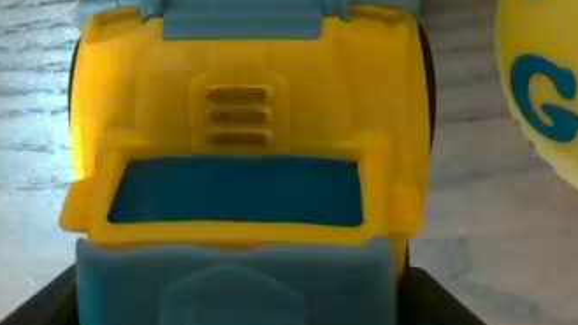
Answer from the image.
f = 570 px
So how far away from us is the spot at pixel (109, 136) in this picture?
0.082 m
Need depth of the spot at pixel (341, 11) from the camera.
0.084 m
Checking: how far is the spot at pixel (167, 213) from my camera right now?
0.076 m
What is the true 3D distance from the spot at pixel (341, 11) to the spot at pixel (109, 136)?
0.039 m
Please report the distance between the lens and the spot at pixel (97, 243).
0.073 m
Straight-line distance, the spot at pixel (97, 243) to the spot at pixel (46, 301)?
0.012 m
